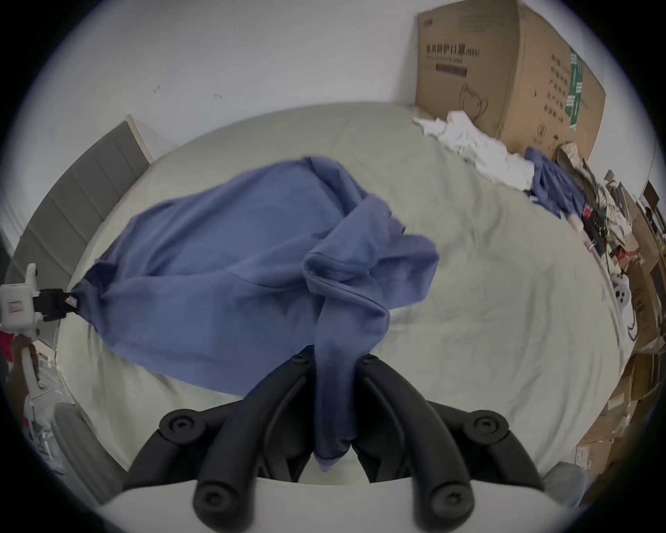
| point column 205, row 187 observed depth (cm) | 33.5 |
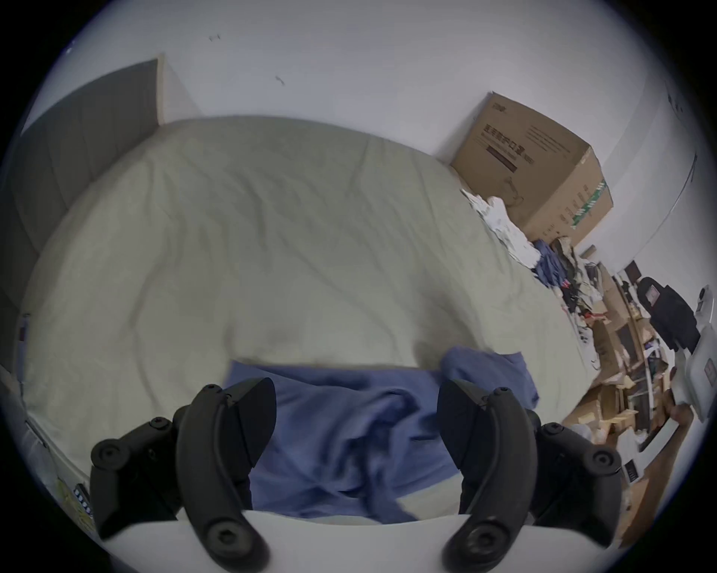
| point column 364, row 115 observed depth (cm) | 75.0 |
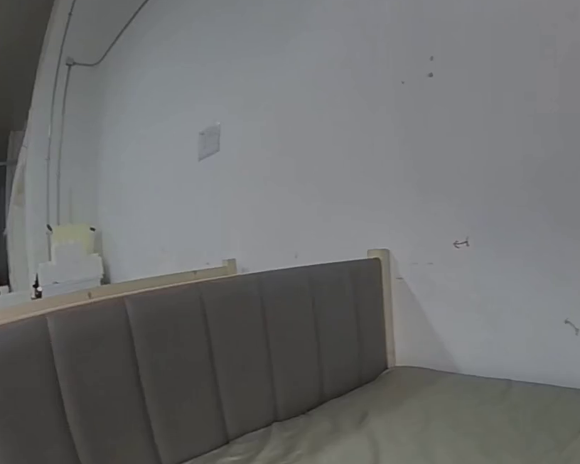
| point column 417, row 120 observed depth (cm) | 123.4 |
